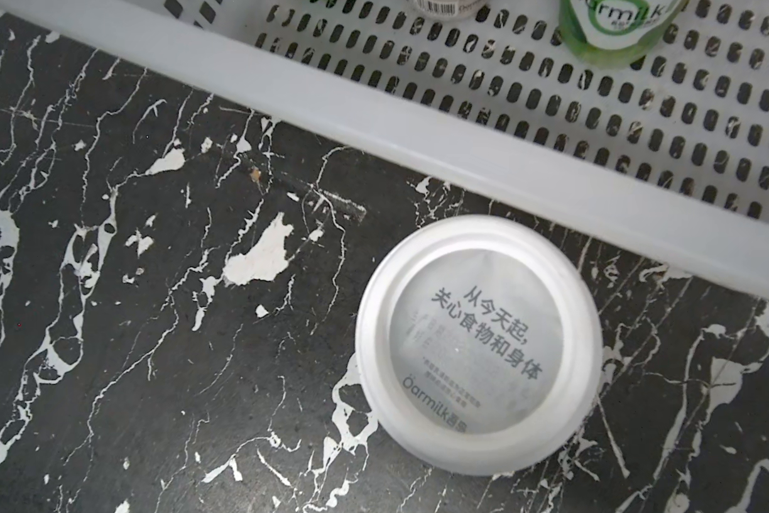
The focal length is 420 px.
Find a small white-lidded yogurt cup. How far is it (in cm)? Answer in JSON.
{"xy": [477, 329], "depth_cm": 12.6}
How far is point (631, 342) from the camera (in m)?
0.18
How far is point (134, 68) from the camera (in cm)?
23.5
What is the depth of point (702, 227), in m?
0.09
